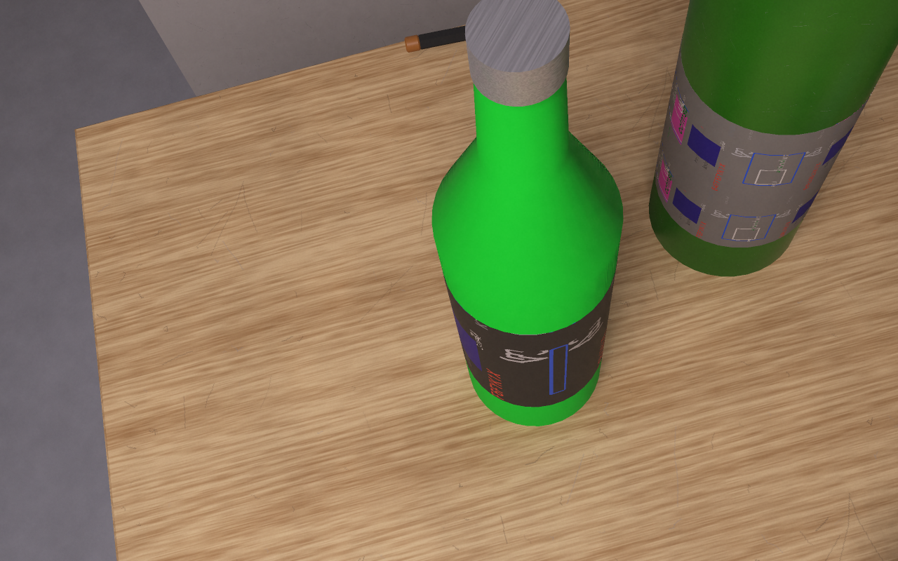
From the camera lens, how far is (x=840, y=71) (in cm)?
36.9

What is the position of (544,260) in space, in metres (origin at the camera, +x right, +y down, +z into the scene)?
(0.035, -0.007, 0.344)

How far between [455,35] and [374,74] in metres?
0.06

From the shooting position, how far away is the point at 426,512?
1.690ft

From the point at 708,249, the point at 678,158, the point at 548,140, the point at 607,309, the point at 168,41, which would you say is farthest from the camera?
the point at 168,41

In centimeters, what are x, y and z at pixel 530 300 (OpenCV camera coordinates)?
(3.1, 0.8, 35.8)

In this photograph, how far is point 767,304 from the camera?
543 mm

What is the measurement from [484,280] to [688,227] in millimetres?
203

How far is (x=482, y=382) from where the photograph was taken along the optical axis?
490mm

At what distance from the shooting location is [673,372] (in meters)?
0.53

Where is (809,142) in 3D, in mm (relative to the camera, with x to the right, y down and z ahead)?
(160, -62, 417)

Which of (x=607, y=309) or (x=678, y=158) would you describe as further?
(x=678, y=158)

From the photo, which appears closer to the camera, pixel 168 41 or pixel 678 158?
pixel 678 158

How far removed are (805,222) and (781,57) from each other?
21.9cm

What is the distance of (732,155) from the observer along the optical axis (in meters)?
0.44

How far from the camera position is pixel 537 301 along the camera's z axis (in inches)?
14.09

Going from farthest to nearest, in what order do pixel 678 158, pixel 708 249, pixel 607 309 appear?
pixel 708 249
pixel 678 158
pixel 607 309

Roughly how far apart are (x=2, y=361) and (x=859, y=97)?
1.38 metres

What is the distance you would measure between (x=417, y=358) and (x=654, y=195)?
0.550ft

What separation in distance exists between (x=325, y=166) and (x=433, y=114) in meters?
0.08

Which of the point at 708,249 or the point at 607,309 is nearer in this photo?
the point at 607,309

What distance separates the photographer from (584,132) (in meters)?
0.60

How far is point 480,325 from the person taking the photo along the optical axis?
39.9 centimetres
